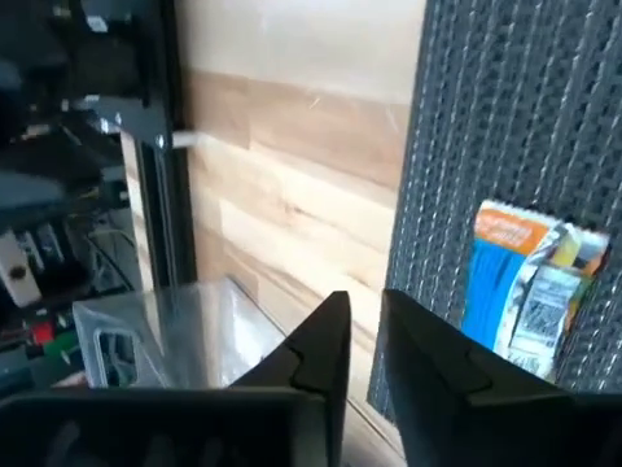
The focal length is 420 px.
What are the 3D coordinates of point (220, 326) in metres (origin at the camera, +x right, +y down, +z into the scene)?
(-0.069, 0.072, 0.327)

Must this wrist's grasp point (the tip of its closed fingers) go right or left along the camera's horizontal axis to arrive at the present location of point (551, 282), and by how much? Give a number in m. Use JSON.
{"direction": "right", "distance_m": 0.052}

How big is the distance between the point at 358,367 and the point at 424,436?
0.158 meters

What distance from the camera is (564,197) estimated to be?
0.395ft

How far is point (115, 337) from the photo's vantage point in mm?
300

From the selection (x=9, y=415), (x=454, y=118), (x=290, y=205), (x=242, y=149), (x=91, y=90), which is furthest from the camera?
(x=91, y=90)

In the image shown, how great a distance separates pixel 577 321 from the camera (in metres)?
0.125

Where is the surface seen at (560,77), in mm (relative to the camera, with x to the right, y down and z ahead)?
(70, -44, 114)

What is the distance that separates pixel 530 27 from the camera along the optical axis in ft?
0.385

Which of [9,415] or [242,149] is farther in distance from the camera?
[242,149]

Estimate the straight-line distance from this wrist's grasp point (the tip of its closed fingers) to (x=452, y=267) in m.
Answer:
0.064

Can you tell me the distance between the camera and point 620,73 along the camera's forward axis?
10.3 centimetres

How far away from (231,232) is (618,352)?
0.823ft

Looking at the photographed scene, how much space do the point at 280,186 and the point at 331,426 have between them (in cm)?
19.6

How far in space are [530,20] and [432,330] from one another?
0.317 ft

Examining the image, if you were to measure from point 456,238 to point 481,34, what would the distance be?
0.227 ft

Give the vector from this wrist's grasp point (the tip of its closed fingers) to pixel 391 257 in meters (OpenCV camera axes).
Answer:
(0.021, -0.009, 0.076)

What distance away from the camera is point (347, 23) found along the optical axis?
17.6 centimetres

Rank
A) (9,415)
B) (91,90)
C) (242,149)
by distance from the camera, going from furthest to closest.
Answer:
(91,90) > (242,149) > (9,415)

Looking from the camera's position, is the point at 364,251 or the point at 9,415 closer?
the point at 9,415

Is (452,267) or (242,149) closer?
(452,267)

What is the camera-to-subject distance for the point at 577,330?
0.125 m

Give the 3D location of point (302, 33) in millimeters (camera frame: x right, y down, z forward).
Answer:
(-4, -95, 200)

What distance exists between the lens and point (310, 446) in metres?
0.042

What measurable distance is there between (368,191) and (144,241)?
1.199 ft

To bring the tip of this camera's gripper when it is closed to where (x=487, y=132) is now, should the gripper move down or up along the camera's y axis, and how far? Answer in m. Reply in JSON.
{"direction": "up", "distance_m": 0.053}

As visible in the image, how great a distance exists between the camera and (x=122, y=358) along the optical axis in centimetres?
30.7
